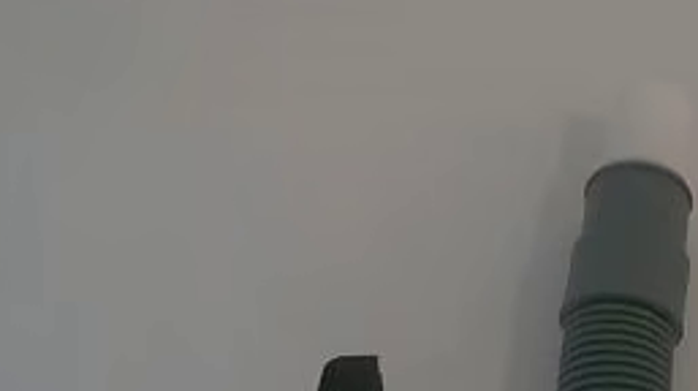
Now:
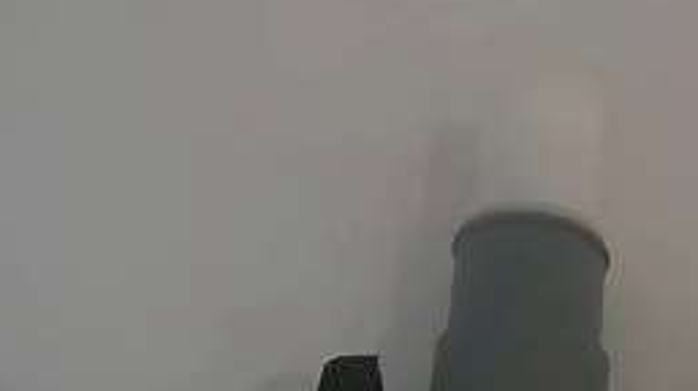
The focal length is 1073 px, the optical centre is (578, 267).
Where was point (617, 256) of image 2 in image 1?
[692, 226]
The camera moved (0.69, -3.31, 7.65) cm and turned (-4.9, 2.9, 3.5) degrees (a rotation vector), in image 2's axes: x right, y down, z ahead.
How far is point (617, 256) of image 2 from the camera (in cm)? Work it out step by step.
In image 1: (692, 226)
Lens distortion: small
With the camera's turn undone = (692, 226) rotated by (4.9, -2.9, -3.5) degrees = (632, 129)
Disparity in y = 129 - 256 = -127 px
Pixels from centre = 129 - 267 = -138 px
Depth = (focal length * move down - pixels from centre * move ahead) / disparity = (1073 * (-3.31) - (-138) * 7.65) / (-127) = (-3551.63 - (-1055.7)) / (-127) = -2495.93 / (-127) = 19.7 cm
